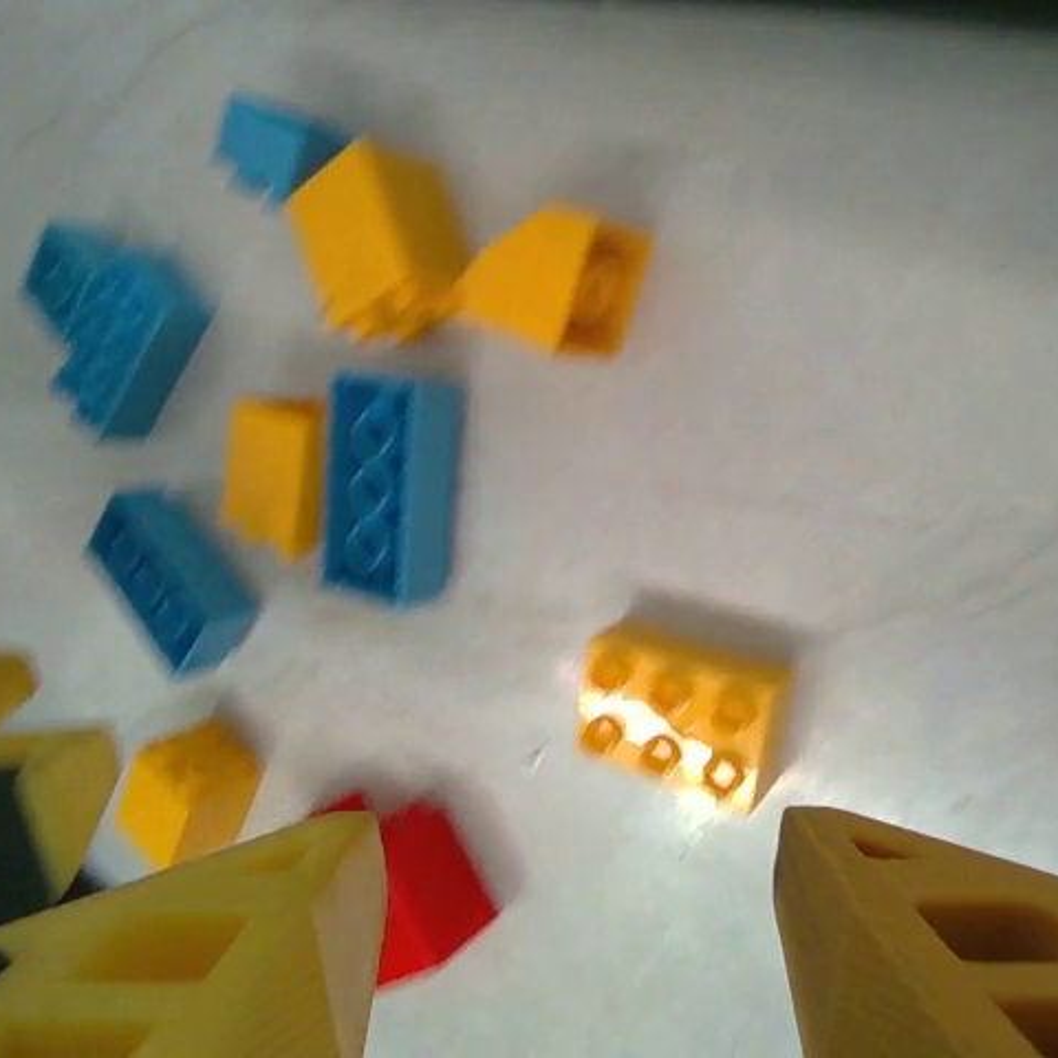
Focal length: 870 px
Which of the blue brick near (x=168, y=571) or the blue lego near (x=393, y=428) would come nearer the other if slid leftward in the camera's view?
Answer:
The blue lego.
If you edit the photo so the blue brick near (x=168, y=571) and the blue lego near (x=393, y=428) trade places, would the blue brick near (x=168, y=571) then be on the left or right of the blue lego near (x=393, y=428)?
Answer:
Right.
